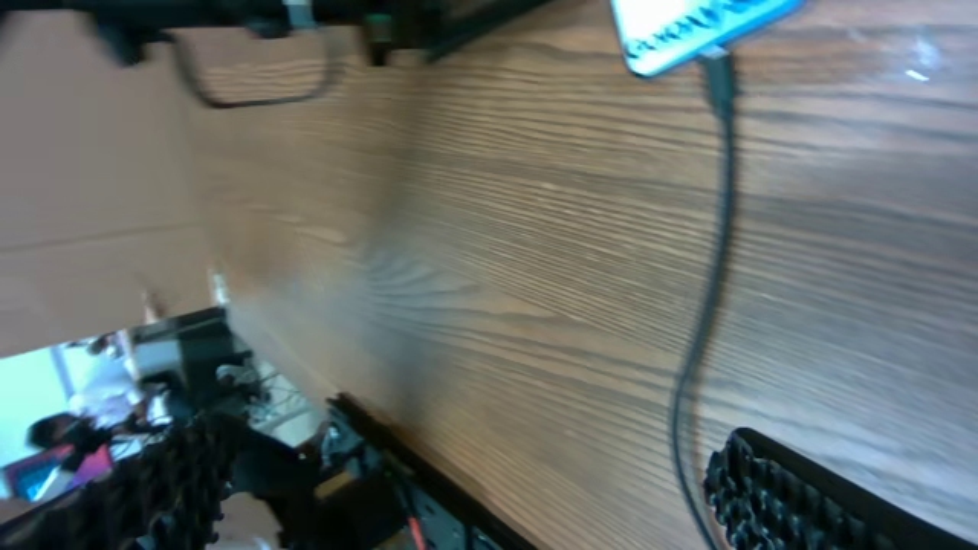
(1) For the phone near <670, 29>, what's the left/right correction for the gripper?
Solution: right: 80 millimetres
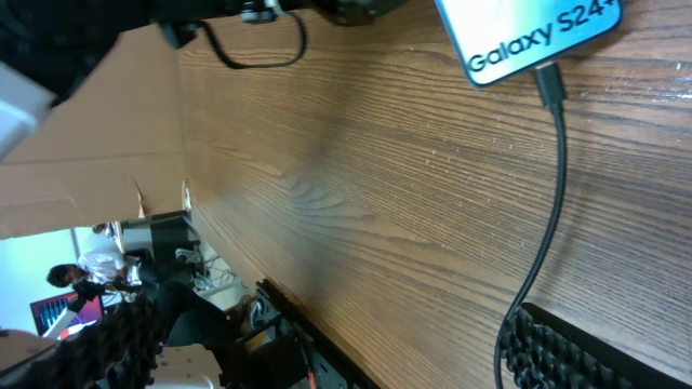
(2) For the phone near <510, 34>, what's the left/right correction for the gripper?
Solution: right: 91 millimetres
